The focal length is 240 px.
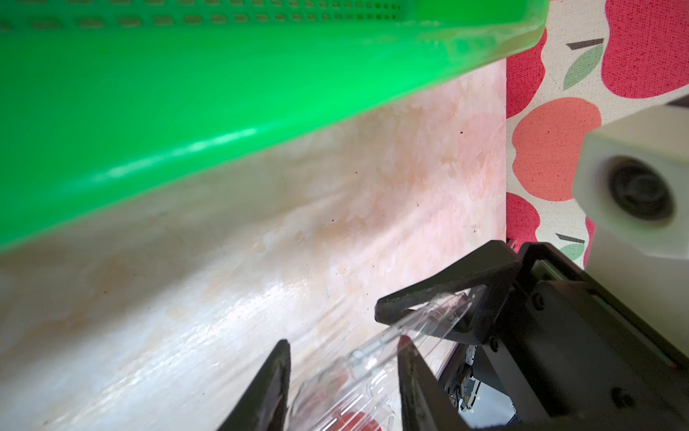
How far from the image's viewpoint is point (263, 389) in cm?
6.9

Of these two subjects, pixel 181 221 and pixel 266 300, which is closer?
pixel 181 221

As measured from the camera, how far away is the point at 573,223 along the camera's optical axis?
504 millimetres

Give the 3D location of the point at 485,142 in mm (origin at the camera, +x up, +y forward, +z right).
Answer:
(108, 389, 223)

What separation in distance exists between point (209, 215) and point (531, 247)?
6.86 inches

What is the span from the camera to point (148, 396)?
109 mm

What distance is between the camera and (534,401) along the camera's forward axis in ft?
0.389

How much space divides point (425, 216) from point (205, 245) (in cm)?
22.2

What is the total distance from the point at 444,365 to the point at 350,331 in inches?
8.94

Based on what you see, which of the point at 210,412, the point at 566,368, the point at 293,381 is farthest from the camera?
the point at 293,381

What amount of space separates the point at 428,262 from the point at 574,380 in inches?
7.34

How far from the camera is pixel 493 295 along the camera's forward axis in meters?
0.134

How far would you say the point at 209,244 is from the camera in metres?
0.121

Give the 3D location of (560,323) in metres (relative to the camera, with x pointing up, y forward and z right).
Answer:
(-0.044, 0.109, 0.094)

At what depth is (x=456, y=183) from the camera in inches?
12.88

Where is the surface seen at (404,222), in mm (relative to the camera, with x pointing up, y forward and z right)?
(-6, 246, 60)

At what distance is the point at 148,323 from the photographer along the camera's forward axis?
0.351ft

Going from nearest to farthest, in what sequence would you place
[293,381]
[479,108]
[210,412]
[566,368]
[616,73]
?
[566,368], [210,412], [293,381], [479,108], [616,73]

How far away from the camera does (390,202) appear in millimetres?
226

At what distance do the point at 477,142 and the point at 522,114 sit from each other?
23.0cm

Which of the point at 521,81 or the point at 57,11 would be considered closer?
the point at 57,11

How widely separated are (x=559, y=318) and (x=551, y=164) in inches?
20.54

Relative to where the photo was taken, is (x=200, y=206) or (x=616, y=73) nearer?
(x=200, y=206)
